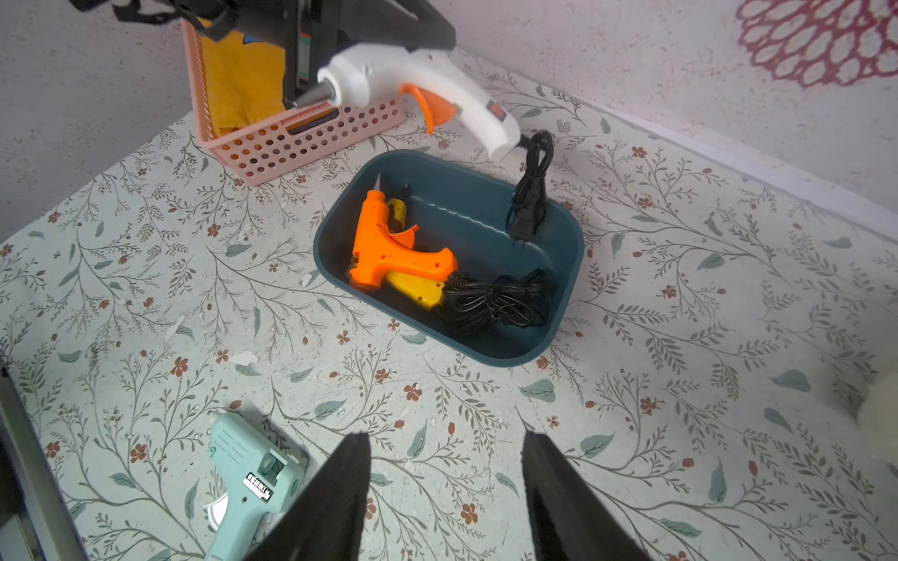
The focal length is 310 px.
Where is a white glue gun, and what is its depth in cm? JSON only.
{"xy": [372, 71], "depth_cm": 17.8}
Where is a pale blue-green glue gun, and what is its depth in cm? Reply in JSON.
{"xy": [260, 474], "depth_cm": 26.8}
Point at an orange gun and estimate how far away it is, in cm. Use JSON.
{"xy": [381, 250], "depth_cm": 32.5}
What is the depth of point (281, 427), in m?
0.307
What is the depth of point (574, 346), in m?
0.316
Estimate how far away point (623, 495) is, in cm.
26.3
